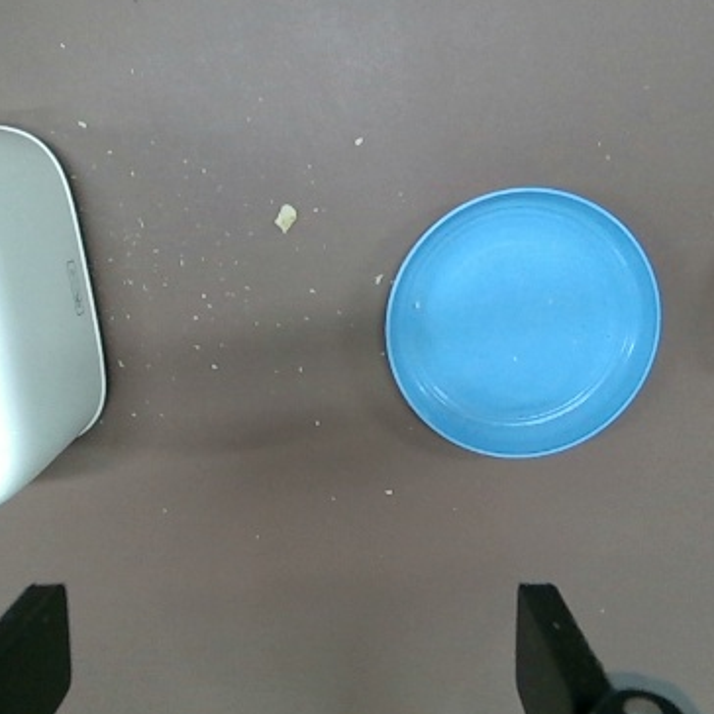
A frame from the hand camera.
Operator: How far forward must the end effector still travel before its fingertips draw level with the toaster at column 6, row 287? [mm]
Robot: 261
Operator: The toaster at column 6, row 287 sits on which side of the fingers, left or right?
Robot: left
